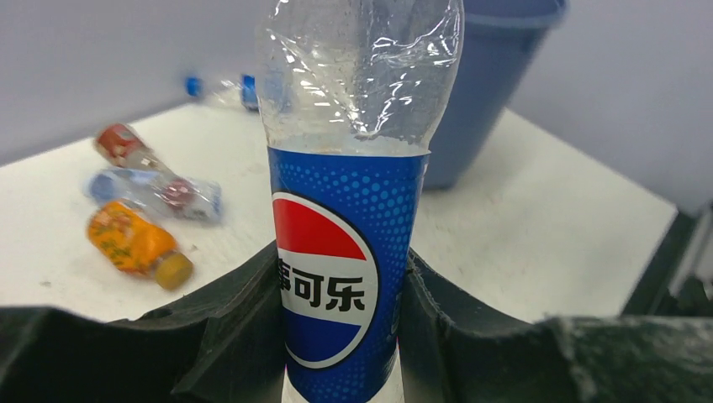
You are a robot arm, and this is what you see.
If the photo were flipped vertically, which side would the bottle at (169,195) be on, right or left?
Answer: left
Which half of a non-mirrored copy of this photo contains the bottle at (169,195), right or left?
Answer: left
